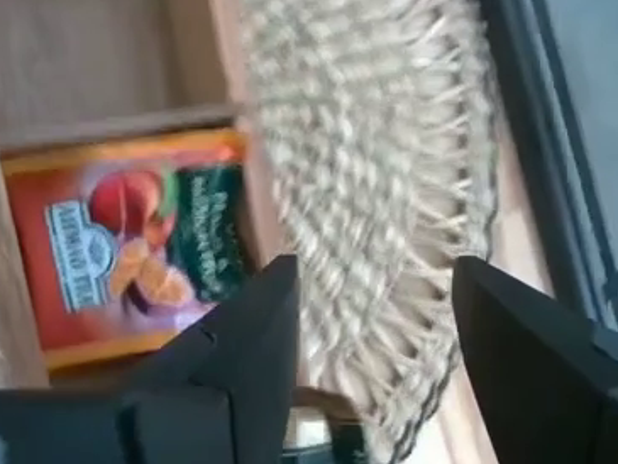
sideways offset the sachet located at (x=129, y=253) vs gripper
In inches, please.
left 2.5 in

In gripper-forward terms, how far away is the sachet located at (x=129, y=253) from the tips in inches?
1.4 in

